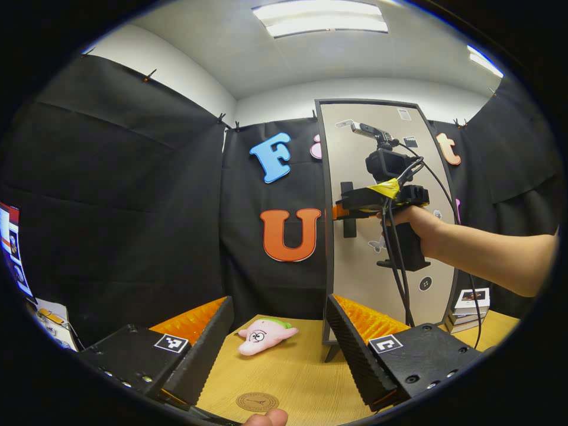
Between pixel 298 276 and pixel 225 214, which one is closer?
pixel 298 276

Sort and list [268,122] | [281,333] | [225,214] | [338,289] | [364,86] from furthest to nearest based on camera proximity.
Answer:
[364,86], [268,122], [225,214], [281,333], [338,289]

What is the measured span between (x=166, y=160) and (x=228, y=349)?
953 millimetres

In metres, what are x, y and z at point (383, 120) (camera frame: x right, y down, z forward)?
(0.323, -0.339, 0.487)

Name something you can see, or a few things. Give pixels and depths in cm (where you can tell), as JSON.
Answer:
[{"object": "lit screen", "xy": [6, 248]}, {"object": "handle", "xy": [348, 228], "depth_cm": 44.3}, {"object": "pink star plush", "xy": [267, 336], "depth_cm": 49.7}, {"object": "wooden table", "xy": [299, 373]}, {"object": "round brown coaster", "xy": [258, 402]}, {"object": "tall beige cabinet door", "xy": [361, 284], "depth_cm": 40.4}]

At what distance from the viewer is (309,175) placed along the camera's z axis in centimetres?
101.0

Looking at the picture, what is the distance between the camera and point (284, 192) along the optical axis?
100.8cm

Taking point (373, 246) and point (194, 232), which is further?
point (194, 232)

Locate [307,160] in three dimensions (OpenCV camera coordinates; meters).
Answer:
(0.138, -0.342, 1.049)

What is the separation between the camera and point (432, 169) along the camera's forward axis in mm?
413

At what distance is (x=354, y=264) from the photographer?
1.380 ft

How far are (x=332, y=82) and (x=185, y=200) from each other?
225.8cm

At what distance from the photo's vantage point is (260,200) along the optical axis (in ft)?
3.37

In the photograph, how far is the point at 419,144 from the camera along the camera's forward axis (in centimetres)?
43.8

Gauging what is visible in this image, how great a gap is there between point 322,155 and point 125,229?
0.82 meters

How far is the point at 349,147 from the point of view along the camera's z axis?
0.49 metres

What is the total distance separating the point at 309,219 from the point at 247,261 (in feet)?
1.32

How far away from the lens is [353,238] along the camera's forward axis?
1.429 feet
